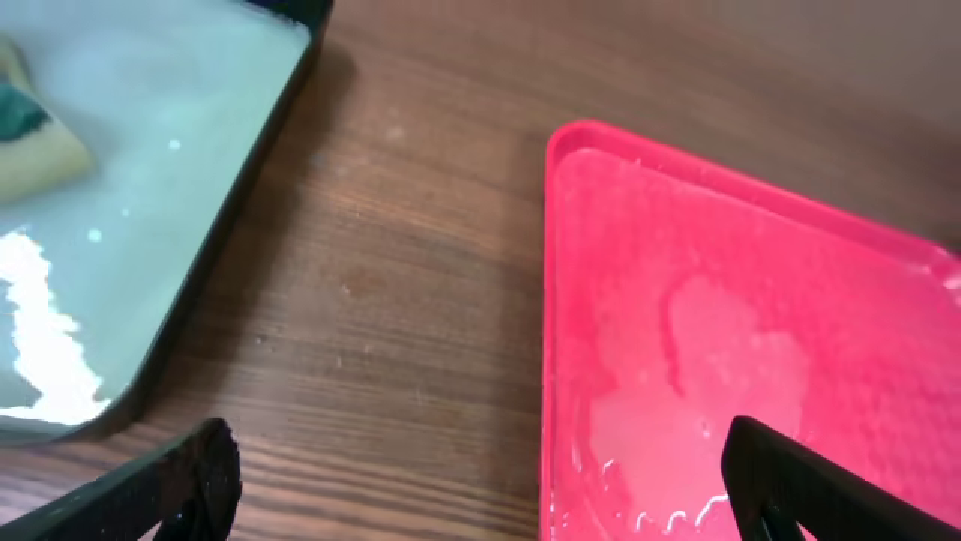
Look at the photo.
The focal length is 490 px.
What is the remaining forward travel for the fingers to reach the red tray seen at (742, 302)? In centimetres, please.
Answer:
20.8 cm.
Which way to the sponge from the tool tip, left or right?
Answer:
Left.
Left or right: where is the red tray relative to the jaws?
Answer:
Right.
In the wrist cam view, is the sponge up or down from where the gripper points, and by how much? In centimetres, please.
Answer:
2.8 cm up.
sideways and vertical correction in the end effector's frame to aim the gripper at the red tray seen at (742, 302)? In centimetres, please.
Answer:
17.2 cm right, 8.6 cm down.
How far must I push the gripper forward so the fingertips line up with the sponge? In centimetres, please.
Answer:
12.5 cm.
